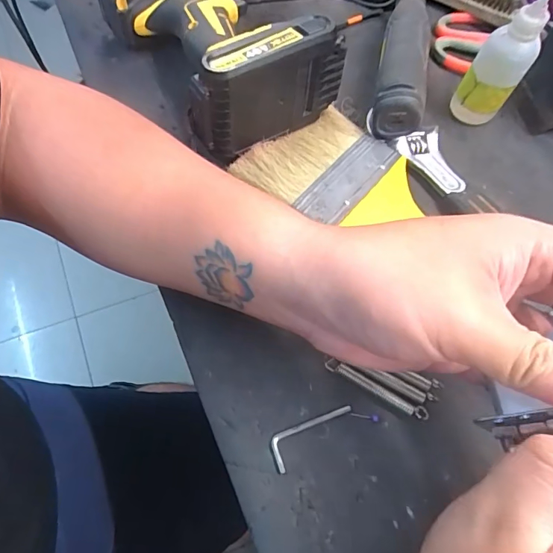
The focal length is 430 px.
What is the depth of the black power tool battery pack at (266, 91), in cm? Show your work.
Edge pixels: (189, 120), (345, 40)
True size ≈ 12.5 cm
Size in the image = sqrt((345 - 189)^2 + (120 - 40)^2) = 175 px
Depth = focal length * true size / size in the image = 430 * 12.5 / 175 = 30.7 cm
